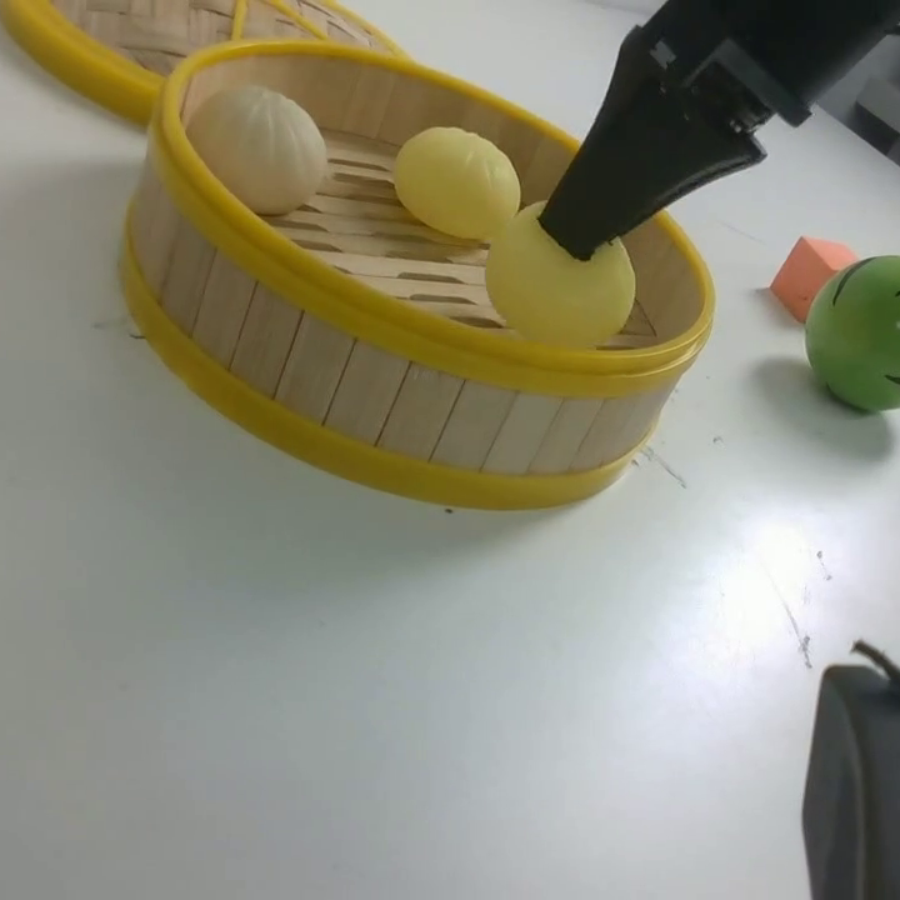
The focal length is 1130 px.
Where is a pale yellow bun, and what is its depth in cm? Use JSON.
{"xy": [456, 181], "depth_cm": 46.6}
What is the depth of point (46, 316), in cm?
37.9
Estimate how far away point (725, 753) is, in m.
0.35
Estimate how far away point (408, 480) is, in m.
0.38
